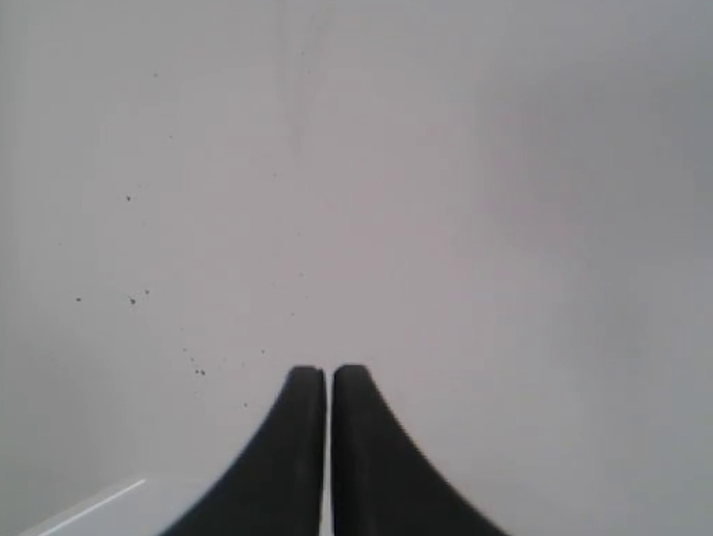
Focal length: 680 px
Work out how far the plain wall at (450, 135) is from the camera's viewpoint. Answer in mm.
677 mm
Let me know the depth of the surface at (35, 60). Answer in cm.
81.7 cm
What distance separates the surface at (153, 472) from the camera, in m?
0.837 m
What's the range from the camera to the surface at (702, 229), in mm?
626 mm
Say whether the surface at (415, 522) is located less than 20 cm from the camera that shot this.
yes
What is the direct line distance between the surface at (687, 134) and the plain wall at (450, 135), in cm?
21.0 cm
